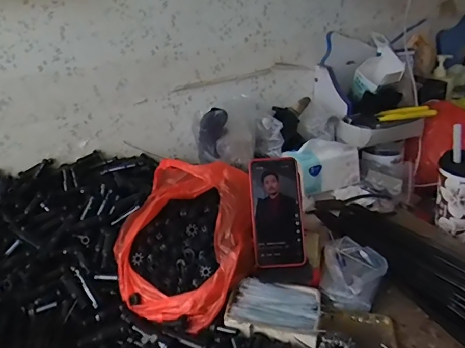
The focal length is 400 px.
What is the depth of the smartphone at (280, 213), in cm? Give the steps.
Opposite edges: (273, 157), (282, 268)
True span across the line of sight ~ 17.2 cm
Span in the image = sqrt((282 - 273)**2 + (268 - 157)**2) = 111 px
Depth = focal length * true span / span in the image = 400 * 17.2 / 111 = 62.0 cm
